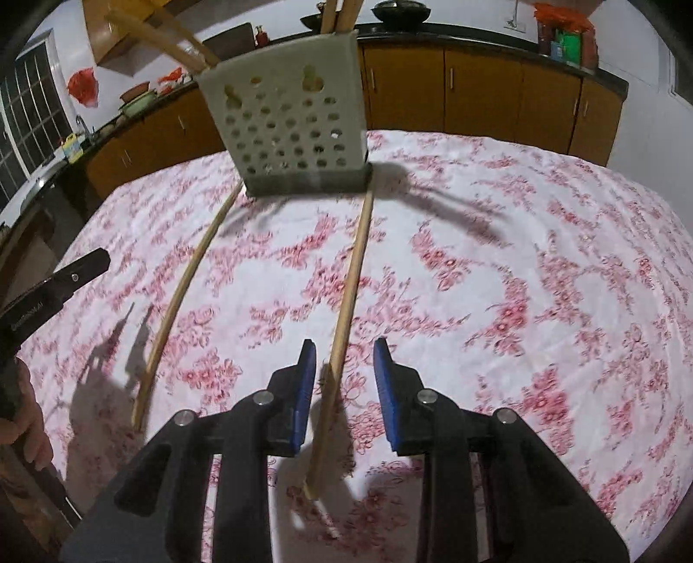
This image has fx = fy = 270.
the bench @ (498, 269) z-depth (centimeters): 16.3
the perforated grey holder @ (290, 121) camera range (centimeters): 18.5
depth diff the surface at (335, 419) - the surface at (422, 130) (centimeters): -106.6
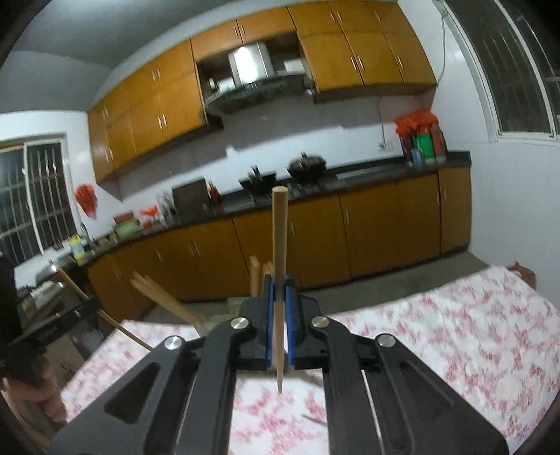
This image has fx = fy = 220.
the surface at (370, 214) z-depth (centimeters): 138.1
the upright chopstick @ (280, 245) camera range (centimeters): 10.1
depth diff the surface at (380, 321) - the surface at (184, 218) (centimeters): -135.2
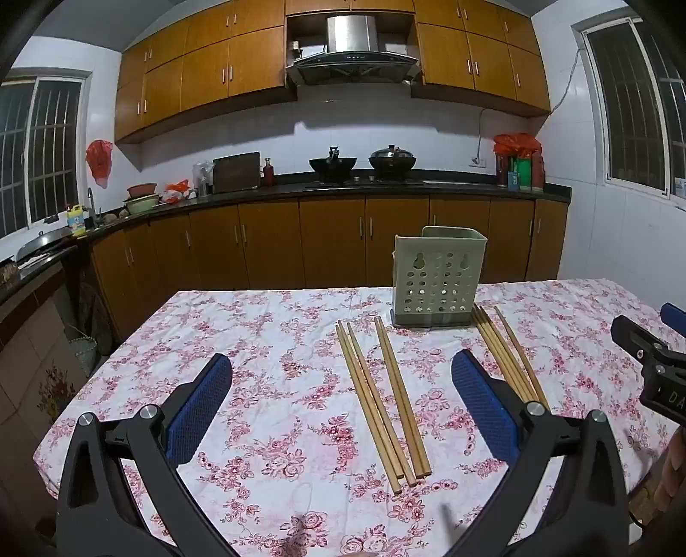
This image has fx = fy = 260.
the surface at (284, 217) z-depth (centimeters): 149.2
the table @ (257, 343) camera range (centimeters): 36.9
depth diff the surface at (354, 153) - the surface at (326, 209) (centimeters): 38.2
